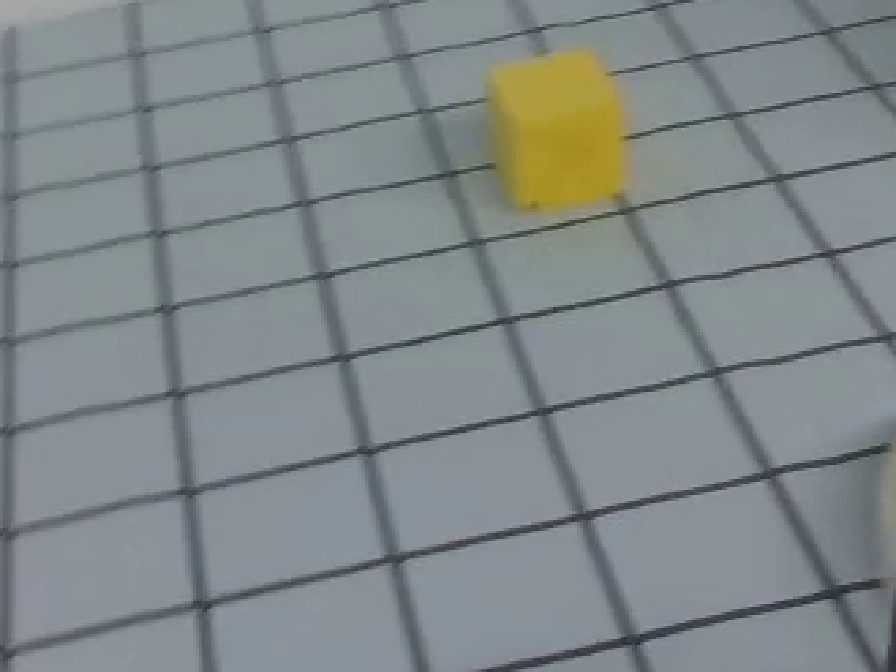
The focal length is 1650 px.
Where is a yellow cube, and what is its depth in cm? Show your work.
Position in the image: (551, 104)
Opposite edges: (549, 56), (567, 205)
Size in the image = sqrt((567 - 549)^2 + (205 - 56)^2) = 150 px
Actual size ≈ 4.5 cm
Distance = focal length * actual size / size in the image = 1650 * 4.5 / 150 = 49.5 cm
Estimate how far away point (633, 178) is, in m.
0.50
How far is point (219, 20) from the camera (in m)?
0.61
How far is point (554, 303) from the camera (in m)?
0.46
